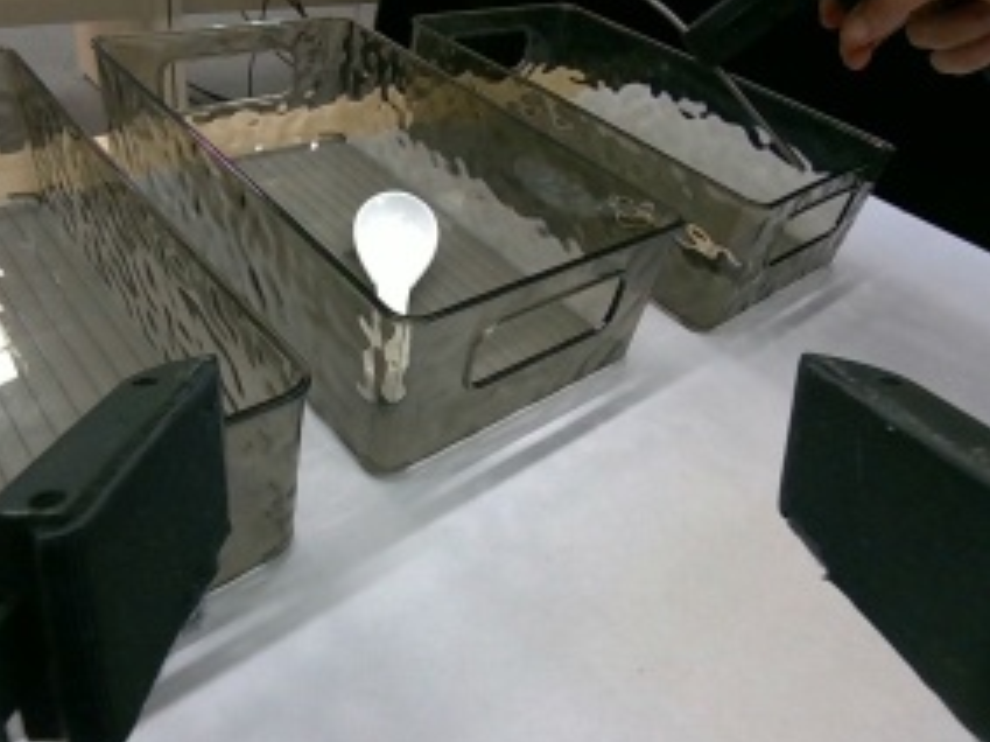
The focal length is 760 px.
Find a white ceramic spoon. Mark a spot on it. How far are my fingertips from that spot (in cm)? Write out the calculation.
Where the fingertips would meet: at (512, 393), depth ≈ 11.4 cm
White ceramic spoon: at (393, 243), depth ≈ 37.7 cm
Ahead = object depth - fingertip depth = 37.7 - 11.4 = 26.3 cm
Right of the fingertips ≈ -3.6 cm
Down from the fingertips ≈ -5.7 cm
Distance = √(ahead² + right² + down²) = √(26.3² + (-3.6)² + (-5.7)²) = 27.2 cm
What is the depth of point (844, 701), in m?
0.243
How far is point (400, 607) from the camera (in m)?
0.244
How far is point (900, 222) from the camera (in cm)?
53.6
